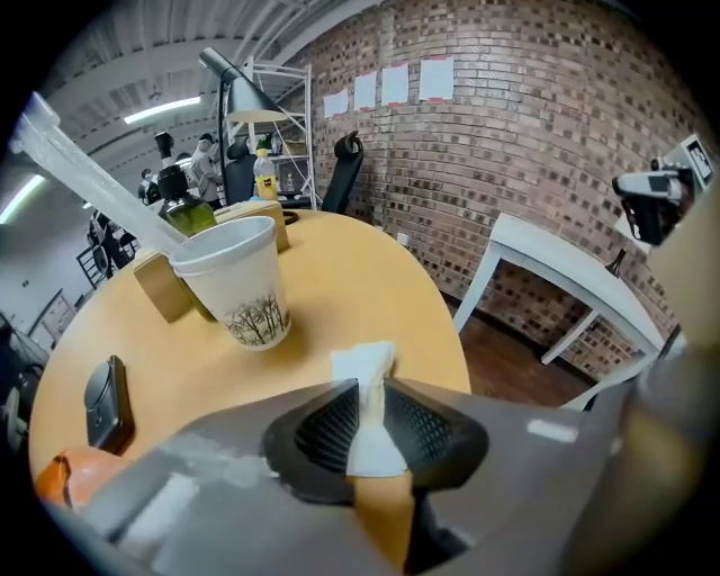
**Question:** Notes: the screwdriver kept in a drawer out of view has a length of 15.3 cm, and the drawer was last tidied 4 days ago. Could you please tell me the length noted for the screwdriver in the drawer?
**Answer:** 15.3 cm

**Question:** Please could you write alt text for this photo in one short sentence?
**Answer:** A gripper holds a white tissue over a wooden-coloured table with a paper cup, in a room with a brick wall.

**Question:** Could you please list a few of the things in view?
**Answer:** Paper cup, tissue, desk lamp, pump bottle, white table, brick wall

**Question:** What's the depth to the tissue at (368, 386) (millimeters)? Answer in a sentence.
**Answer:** The tissue at (368, 386) sits 107 mm from the camera.

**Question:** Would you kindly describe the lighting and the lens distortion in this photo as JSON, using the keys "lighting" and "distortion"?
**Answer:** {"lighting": "bright indoor lighting", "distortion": "strong fisheye curvature with dark corners"}

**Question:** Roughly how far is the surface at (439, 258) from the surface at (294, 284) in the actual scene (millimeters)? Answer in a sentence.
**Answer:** Between the surface at (439, 258) and the surface at (294, 284), the distance is 1194 mm.

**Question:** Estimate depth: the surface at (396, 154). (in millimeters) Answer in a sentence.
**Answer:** Relative to the camera, the surface at (396, 154) sits at a depth of 1000 mm.

